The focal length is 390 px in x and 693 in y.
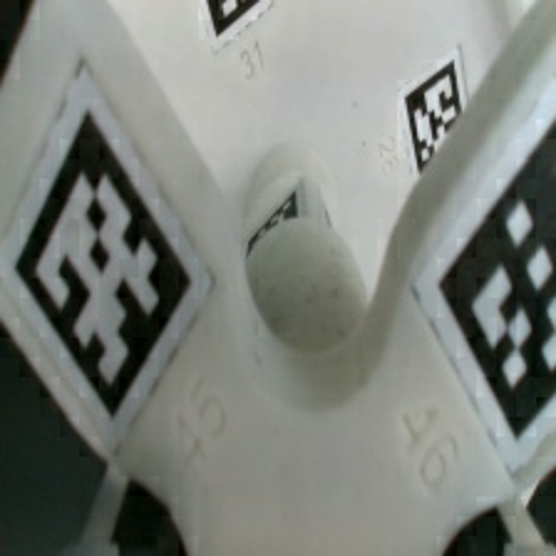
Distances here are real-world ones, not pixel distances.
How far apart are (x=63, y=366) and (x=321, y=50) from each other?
11.9 centimetres

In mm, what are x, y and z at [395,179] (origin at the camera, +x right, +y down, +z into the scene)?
(48, -22, 166)

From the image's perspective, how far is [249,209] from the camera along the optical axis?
0.526ft

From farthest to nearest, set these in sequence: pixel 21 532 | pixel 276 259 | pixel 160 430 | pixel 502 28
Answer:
pixel 21 532
pixel 502 28
pixel 276 259
pixel 160 430

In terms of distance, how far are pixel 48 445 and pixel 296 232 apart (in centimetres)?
16.5

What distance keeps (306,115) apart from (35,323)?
11.7 cm

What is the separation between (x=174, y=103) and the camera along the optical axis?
159 millimetres

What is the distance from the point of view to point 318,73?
15.7 cm

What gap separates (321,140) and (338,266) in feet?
0.24

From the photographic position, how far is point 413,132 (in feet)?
0.53

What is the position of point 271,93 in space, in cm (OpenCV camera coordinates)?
(-0.4, -4.1, 15.9)

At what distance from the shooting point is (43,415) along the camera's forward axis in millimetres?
197

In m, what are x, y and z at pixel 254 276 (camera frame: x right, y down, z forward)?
(-0.007, 0.001, 0.102)

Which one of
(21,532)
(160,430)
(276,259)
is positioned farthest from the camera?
(21,532)

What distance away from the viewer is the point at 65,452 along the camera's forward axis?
20.2cm

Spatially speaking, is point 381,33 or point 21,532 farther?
point 21,532

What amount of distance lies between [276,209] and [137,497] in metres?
0.08

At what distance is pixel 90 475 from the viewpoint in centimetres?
20.6

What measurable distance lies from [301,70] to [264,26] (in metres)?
0.02

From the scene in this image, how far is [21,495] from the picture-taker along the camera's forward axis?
0.21m

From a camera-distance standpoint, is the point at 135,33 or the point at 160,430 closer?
the point at 160,430

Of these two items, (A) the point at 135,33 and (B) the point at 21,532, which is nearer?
(A) the point at 135,33

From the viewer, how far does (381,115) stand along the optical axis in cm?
16.0
